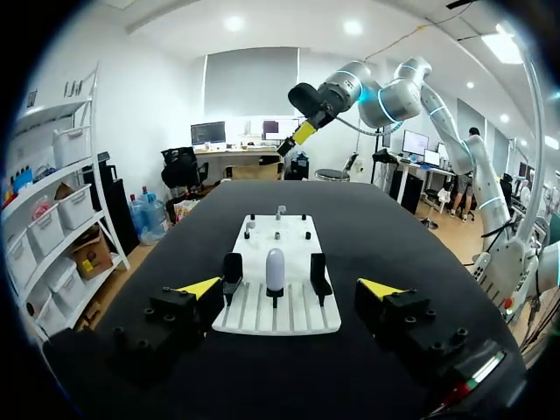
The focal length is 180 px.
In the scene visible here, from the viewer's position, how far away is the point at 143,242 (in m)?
1.47

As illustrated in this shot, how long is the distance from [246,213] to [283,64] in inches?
113.61

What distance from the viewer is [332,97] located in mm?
353

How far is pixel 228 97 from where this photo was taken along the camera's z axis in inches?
94.58

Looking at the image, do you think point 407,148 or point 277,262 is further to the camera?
point 407,148

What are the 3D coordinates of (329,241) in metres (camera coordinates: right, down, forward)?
(0.083, 0.055, 0.365)

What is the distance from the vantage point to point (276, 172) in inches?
57.90

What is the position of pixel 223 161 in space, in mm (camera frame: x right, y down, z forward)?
(-1016, -815, 2676)

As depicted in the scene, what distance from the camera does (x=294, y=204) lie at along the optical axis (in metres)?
0.53

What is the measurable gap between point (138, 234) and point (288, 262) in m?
1.95

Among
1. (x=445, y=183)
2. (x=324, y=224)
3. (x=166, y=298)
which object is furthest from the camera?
(x=445, y=183)

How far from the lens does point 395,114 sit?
344mm

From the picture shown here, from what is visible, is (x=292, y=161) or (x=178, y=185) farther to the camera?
(x=292, y=161)

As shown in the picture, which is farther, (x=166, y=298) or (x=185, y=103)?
(x=185, y=103)

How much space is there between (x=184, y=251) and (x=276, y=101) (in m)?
2.80

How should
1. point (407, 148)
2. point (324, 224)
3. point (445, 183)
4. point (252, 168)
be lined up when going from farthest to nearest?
point (407, 148) > point (445, 183) > point (252, 168) > point (324, 224)

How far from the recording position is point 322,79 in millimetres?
2292

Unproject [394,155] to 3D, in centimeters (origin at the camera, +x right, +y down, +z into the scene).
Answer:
(147.7, -81.7, 218.8)

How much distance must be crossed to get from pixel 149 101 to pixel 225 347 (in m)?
2.64

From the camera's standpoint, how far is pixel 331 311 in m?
0.20

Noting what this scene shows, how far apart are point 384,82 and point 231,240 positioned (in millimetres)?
3333

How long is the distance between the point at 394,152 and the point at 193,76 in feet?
11.88

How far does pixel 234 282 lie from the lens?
0.22 meters
